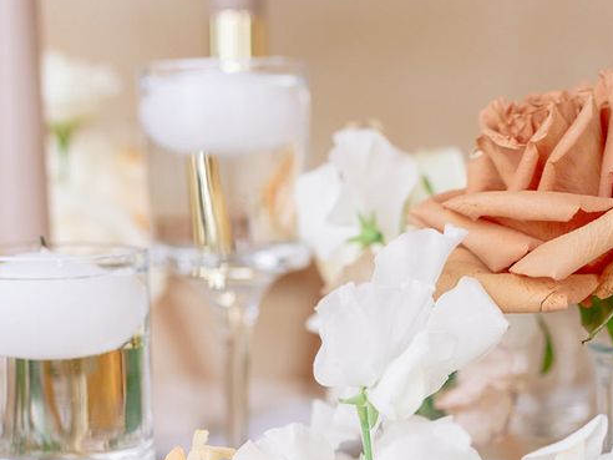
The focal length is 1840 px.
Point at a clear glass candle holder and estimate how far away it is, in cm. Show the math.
Location: (228, 188)
Opposite edges: (221, 61), (239, 443)
Apparent size = √((239 − 221)² + (443 − 61)²) = 382 px
Physical size ≈ 18.5 cm
Depth = focal length × physical size ÷ apparent size = 1840 × 18.5 ÷ 382 = 89.1 cm
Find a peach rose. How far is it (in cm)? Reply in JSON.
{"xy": [581, 195], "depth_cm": 63.0}
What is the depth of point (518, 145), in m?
0.640
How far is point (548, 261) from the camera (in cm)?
61.5
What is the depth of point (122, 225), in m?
1.124
